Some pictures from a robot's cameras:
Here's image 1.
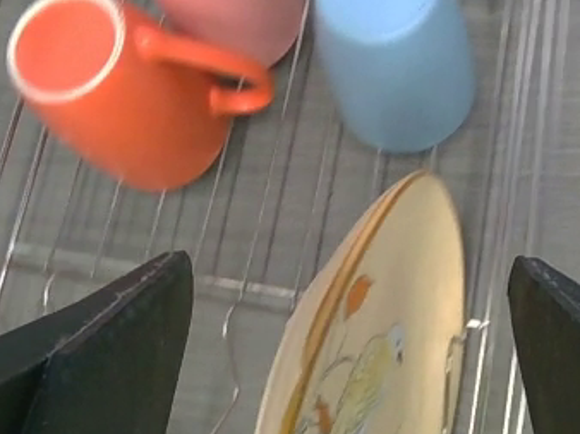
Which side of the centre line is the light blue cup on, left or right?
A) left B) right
B

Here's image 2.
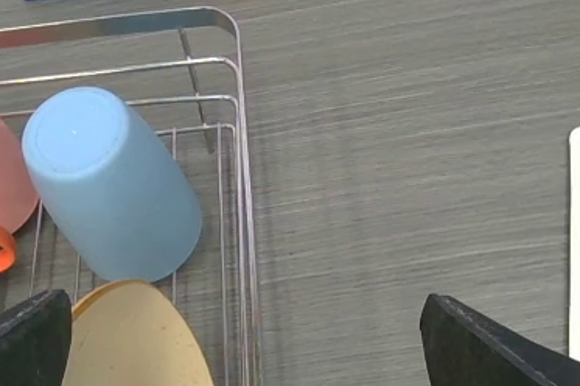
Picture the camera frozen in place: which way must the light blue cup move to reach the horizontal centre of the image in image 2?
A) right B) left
A

